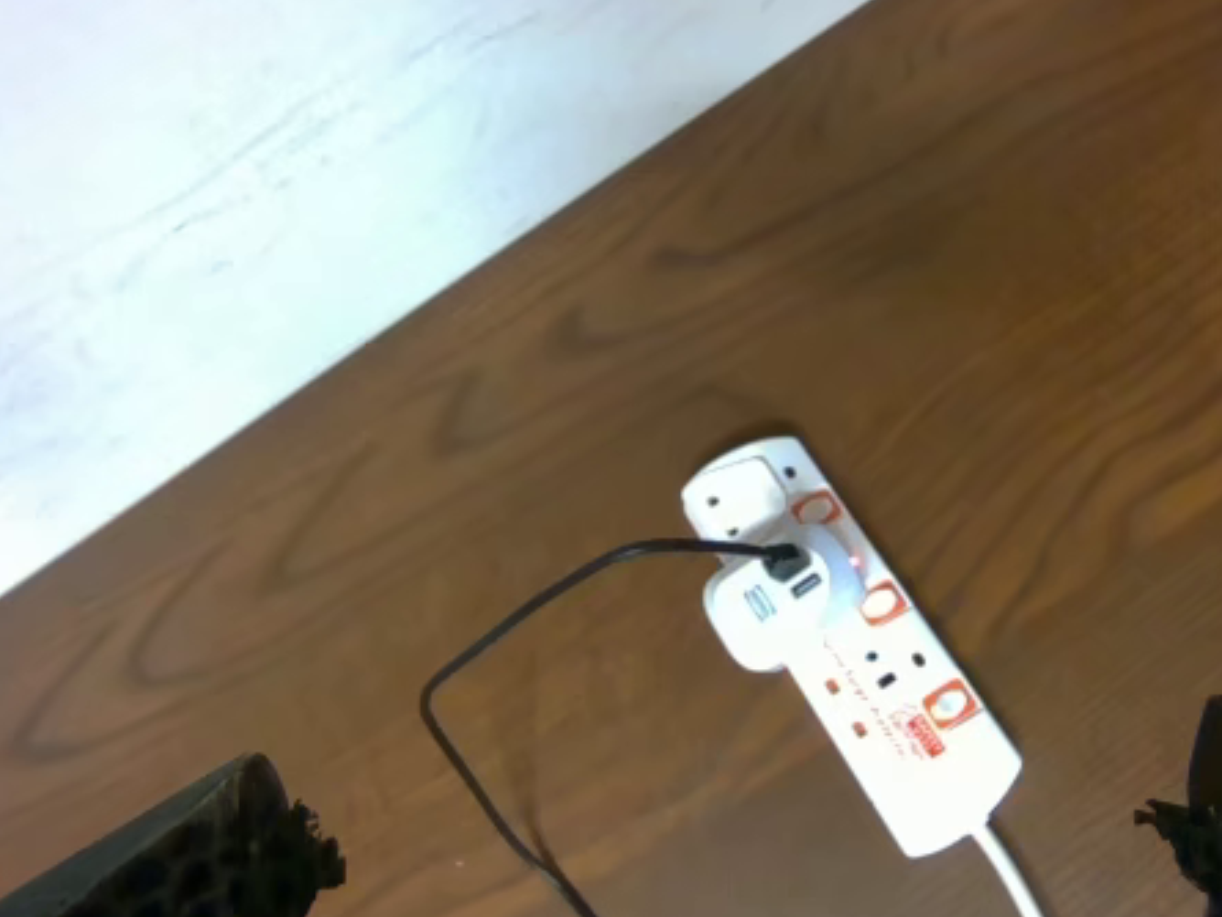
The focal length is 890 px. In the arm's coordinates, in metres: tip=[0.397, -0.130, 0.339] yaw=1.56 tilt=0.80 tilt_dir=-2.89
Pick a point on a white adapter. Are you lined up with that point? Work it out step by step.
White adapter: at (816, 619)
Where the gripper would land, going straight down: (897, 800)
Error right in the image ~ -0.029 m
Error up in the image ~ 0.076 m
Image right, in the arm's axes = (cos(yaw), sin(yaw)) = (cos(1.56), sin(1.56)) = (0.011, 1.000)
Image up, in the arm's axes = (-sin(yaw), cos(yaw)) = (-1.000, 0.011)
Move = error right * image right + error up * image up = -0.029 * (0.011, 1.000) + 0.076 * (-1.000, 0.011) = (-0.076, -0.028) m
New position = tip + move = (0.397, -0.130) + (-0.076, -0.028) = (0.321, -0.158) m
Distance to move = sqrt((-0.076)**2 + (-0.028)**2) = 0.081 m
Lined up (within 0.02 m)? 0.081 >= 0.02, so no
